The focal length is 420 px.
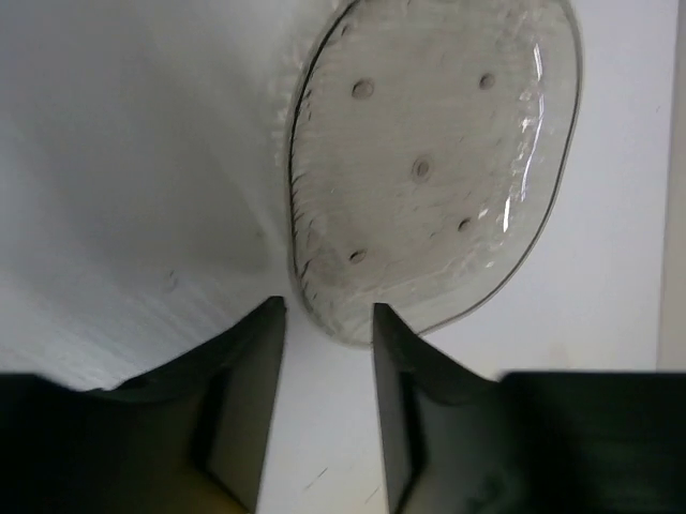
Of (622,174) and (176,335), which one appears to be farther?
(622,174)

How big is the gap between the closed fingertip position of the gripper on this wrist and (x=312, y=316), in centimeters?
3.2

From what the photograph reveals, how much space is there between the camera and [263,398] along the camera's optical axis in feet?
0.375

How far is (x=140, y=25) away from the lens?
4.19 inches

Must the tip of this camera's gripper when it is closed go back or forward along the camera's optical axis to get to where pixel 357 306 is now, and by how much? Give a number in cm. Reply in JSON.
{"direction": "forward", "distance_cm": 4.2}

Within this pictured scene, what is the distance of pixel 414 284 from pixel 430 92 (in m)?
0.089

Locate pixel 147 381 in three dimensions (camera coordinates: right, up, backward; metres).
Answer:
(-0.035, -0.021, -0.074)

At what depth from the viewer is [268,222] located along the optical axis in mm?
150

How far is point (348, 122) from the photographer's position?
0.147 metres

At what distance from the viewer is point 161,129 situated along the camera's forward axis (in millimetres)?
119

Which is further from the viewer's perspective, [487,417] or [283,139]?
[283,139]

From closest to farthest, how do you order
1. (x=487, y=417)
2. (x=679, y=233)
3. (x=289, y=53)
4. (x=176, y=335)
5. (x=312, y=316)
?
1. (x=487, y=417)
2. (x=289, y=53)
3. (x=176, y=335)
4. (x=312, y=316)
5. (x=679, y=233)

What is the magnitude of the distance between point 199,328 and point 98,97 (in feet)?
0.267

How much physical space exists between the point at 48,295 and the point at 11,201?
29mm

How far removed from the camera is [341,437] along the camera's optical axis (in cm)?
22.9

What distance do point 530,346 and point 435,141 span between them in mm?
205

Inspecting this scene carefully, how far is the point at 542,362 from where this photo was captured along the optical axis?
1.095 ft

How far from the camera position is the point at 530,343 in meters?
0.307

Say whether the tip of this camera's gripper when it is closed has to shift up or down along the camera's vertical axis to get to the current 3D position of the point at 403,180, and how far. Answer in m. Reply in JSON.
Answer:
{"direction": "up", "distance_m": 0.049}

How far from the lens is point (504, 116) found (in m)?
0.181

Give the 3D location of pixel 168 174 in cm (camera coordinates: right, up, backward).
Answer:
(-5.2, 2.6, -12.5)

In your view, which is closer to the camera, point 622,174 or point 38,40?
point 38,40

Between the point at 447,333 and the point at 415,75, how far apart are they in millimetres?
145

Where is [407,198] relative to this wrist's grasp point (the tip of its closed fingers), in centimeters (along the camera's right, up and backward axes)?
(3.3, 4.2, -2.5)

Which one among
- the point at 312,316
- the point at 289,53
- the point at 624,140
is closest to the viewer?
the point at 289,53

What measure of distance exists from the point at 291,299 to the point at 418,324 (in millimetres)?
83

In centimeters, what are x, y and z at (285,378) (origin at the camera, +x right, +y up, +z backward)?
(-2.5, -5.2, -18.7)
